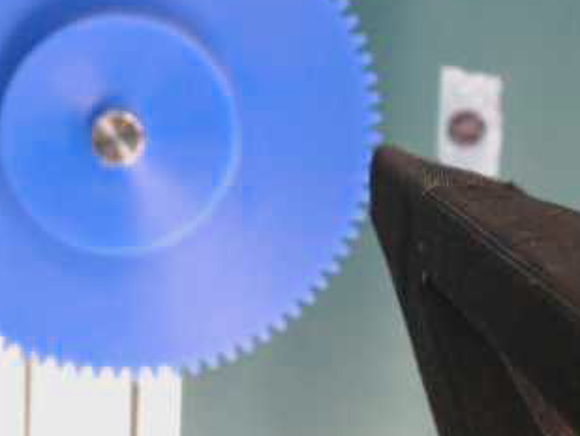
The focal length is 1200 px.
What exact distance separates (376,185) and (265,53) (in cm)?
12.0

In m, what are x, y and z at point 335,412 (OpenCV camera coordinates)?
(0.013, 0.058, 0.364)

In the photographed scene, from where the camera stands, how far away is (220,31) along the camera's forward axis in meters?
0.28

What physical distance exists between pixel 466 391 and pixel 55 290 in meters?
0.16

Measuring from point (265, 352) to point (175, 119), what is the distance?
0.366 ft

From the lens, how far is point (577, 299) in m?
0.11

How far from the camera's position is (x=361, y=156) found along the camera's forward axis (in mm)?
285

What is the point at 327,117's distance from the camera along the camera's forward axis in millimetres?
282

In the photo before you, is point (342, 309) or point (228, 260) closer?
point (228, 260)

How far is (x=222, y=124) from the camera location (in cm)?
27.0

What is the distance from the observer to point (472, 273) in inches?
5.03

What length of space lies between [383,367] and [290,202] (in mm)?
96

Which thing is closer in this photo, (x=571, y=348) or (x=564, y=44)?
(x=571, y=348)

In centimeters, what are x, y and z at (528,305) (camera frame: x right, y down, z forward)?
(2.2, 0.8, 11.3)

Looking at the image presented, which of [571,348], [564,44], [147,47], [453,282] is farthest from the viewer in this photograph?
[564,44]

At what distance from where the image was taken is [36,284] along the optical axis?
0.928 feet

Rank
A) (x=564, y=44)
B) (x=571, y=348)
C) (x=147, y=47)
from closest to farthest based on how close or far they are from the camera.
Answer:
(x=571, y=348) < (x=147, y=47) < (x=564, y=44)

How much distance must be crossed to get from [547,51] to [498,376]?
0.742 feet

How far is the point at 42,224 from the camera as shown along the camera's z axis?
0.27 metres

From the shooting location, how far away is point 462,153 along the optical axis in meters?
0.35

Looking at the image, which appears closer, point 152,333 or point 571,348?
point 571,348

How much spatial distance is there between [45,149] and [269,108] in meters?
0.05

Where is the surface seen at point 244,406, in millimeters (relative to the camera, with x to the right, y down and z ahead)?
(-14, 56, 362)
